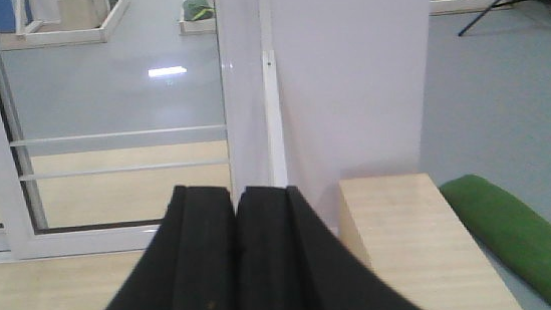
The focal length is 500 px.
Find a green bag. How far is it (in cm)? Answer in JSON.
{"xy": [197, 8], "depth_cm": 122.3}
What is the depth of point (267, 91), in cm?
122.5
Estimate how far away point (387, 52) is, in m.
1.250
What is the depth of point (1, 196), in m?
1.372
